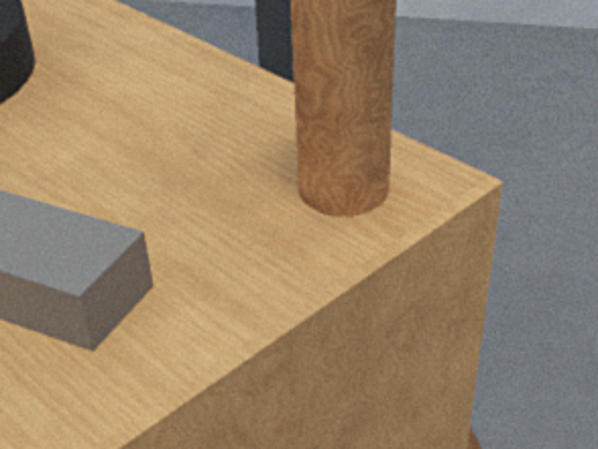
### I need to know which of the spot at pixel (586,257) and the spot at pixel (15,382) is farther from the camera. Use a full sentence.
Checking the spot at pixel (586,257) against the spot at pixel (15,382), the farther from the camera turns out to be the spot at pixel (586,257).

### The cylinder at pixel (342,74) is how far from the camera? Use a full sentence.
In this image, the depth of the cylinder at pixel (342,74) is roughly 29.7 cm.

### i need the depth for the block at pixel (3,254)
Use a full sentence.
From the lens, the block at pixel (3,254) is about 28.3 cm away.

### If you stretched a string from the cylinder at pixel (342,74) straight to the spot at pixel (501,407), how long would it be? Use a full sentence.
The actual distance between the cylinder at pixel (342,74) and the spot at pixel (501,407) is close to 172.5 cm.

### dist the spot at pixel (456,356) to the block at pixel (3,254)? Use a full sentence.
From the spot at pixel (456,356) to the block at pixel (3,254) it is 18.8 cm.

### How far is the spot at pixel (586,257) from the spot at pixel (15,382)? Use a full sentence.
The spot at pixel (586,257) and the spot at pixel (15,382) are 218.8 cm apart.

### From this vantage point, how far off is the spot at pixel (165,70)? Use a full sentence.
Measured from the camera, the spot at pixel (165,70) is 42.4 cm away.

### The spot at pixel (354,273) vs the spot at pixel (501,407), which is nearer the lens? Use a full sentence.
Comparing the spot at pixel (354,273) with the spot at pixel (501,407), the nearer to the camera is the spot at pixel (354,273).

